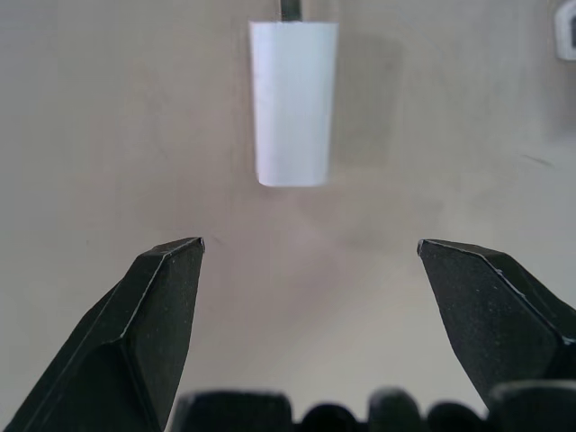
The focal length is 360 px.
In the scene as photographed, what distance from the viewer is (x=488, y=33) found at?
125 millimetres

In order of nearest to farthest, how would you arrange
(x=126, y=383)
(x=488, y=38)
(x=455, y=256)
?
(x=126, y=383), (x=455, y=256), (x=488, y=38)

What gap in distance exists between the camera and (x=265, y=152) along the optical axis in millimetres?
114

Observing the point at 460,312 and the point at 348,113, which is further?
the point at 348,113

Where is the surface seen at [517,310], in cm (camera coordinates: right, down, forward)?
(4.4, 1.8, 6.6)

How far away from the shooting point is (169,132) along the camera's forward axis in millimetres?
127

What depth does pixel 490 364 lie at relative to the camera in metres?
0.073

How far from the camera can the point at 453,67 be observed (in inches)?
5.11

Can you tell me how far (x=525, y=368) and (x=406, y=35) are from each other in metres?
0.108

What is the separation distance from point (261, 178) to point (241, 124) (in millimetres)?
24

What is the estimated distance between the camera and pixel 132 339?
0.060 metres

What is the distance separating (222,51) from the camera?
117 mm

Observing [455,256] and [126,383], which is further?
[455,256]

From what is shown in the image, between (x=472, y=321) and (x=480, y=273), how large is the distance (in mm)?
12

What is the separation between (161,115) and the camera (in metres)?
0.124

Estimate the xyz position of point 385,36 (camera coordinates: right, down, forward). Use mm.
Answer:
(35, -62, 122)

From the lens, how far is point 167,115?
12.5 cm

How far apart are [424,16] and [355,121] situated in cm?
4.1

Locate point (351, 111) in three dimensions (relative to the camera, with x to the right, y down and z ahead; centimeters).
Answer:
(2.5, -3.9, 13.2)

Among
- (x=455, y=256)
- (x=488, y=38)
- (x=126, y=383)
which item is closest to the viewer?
(x=126, y=383)

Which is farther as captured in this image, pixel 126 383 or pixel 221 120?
pixel 221 120
